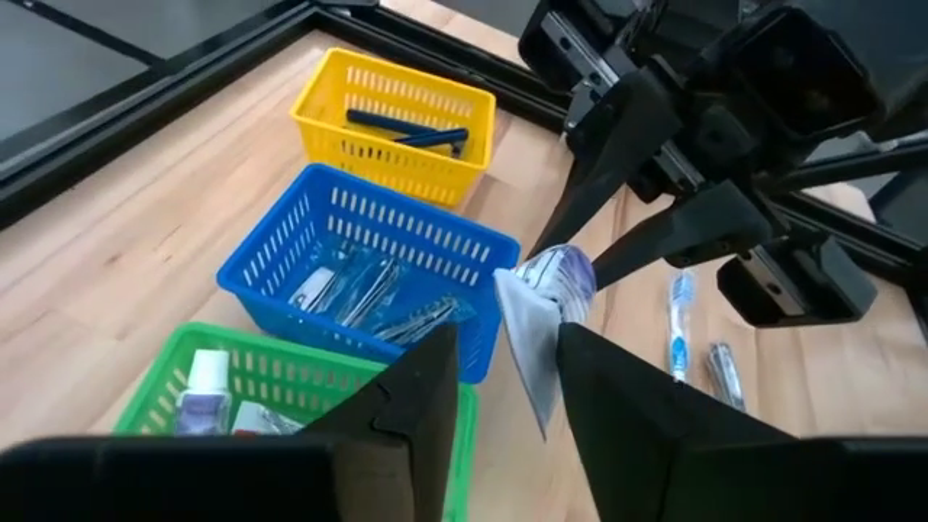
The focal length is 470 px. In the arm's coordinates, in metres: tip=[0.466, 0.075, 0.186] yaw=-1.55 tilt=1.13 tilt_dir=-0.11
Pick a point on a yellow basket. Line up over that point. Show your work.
Yellow basket: pixel (358, 81)
Going straight down, the gripper lands: below the image
Offset right in the image ≈ -0.080 m
Offset up in the image ≈ 0.354 m
Image right, in the arm's axes = (cos(yaw), sin(yaw)) = (cos(-1.55), sin(-1.55)) = (0.021, -1.000)
Image up, in the arm's axes = (-sin(yaw), cos(yaw)) = (1.000, 0.021)
Move = offset right * image right + offset up * image up = -0.080 * (0.021, -1.000) + 0.354 * (1.000, 0.021) = (0.352, 0.087) m
New position = tip + move = (0.466, 0.075) + (0.352, 0.087) = (0.818, 0.162) m
Distance to move = sqrt(0.352^2 + 0.087^2) = 0.363 m
Already lined up (within 0.02 m)? 0.363 >= 0.02, so no
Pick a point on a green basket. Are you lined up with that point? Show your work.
Green basket: pixel (295, 377)
Going straight down, the gripper lands: below the image
Offset right in the image ≈ -0.064 m
Offset up in the image ≈ 0.062 m
Image right, in the arm's axes = (cos(yaw), sin(yaw)) = (cos(-1.55), sin(-1.55)) = (0.021, -1.000)
Image up, in the arm's axes = (-sin(yaw), cos(yaw)) = (1.000, 0.021)
Move = offset right * image right + offset up * image up = -0.064 * (0.021, -1.000) + 0.062 * (1.000, 0.021) = (0.061, 0.065) m
New position = tip + move = (0.466, 0.075) + (0.061, 0.065) = (0.527, 0.140) m
Distance to move = sqrt(0.061^2 + 0.065^2) = 0.089 m
Lined up (within 0.02 m)? 0.089 >= 0.02, so no
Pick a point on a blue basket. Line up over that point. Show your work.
Blue basket: pixel (453, 251)
Going straight down, the gripper lands: below the image
Offset right in the image ≈ 0.017 m
Offset up in the image ≈ 0.176 m
Image right, in the arm's axes = (cos(yaw), sin(yaw)) = (cos(-1.55), sin(-1.55)) = (0.021, -1.000)
Image up, in the arm's axes = (-sin(yaw), cos(yaw)) = (1.000, 0.021)
Move = offset right * image right + offset up * image up = 0.017 * (0.021, -1.000) + 0.176 * (1.000, 0.021) = (0.176, -0.013) m
New position = tip + move = (0.466, 0.075) + (0.176, -0.013) = (0.642, 0.062) m
Distance to move = sqrt(0.176^2 + (-0.013)^2) = 0.176 m
Already lined up (within 0.02 m)? 0.176 >= 0.02, so no
